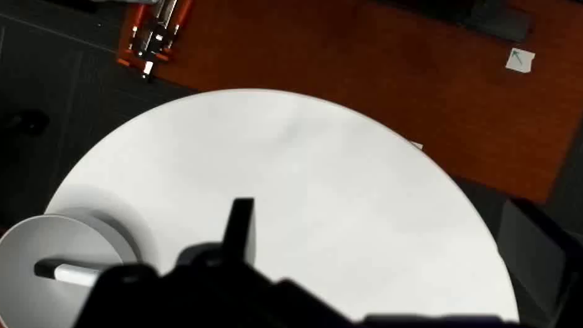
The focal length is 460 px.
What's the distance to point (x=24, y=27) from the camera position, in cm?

Somewhere near 141.3 centimetres.

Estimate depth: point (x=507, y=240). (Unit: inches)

6.1 inches, roughly.

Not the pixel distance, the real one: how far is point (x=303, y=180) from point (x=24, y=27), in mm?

1313 millimetres or so.

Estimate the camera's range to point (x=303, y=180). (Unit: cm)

Close to 50.7 centimetres.

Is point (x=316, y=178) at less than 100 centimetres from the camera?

Yes.

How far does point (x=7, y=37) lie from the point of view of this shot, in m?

The depth is 1.430 metres.

